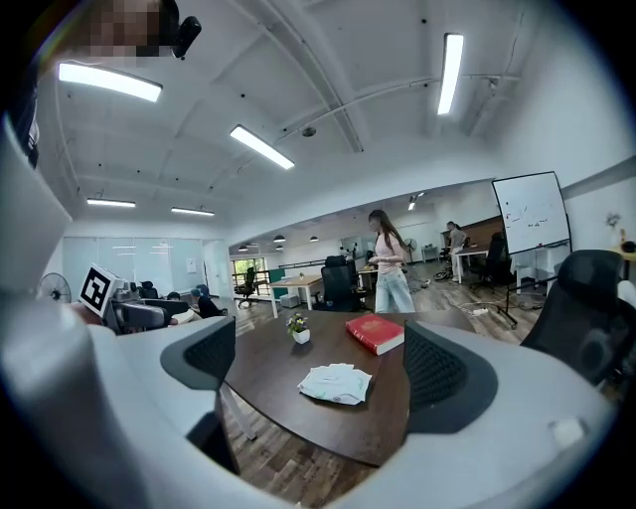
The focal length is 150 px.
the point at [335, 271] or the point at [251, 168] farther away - the point at [251, 168]
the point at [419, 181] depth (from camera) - 2.5 metres
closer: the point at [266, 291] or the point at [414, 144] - the point at [414, 144]
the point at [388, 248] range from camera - 1.6 metres
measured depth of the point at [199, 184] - 3.6 metres
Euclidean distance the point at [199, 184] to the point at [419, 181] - 5.7 metres
